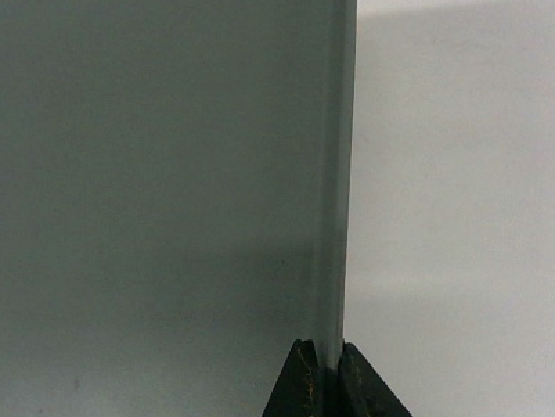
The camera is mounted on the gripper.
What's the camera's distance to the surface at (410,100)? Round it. approximately 12 in
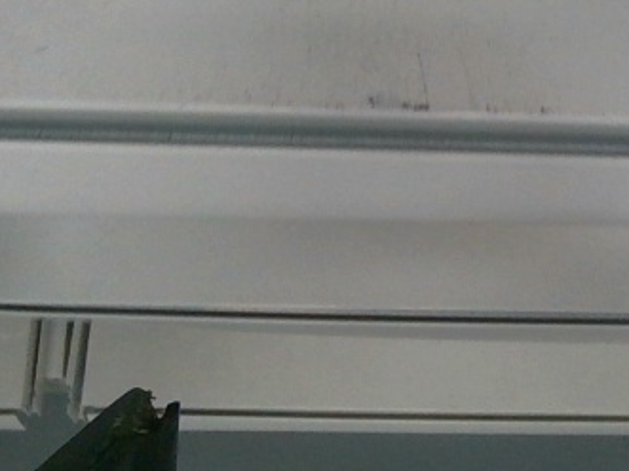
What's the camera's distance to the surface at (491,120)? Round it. approximately 7 in
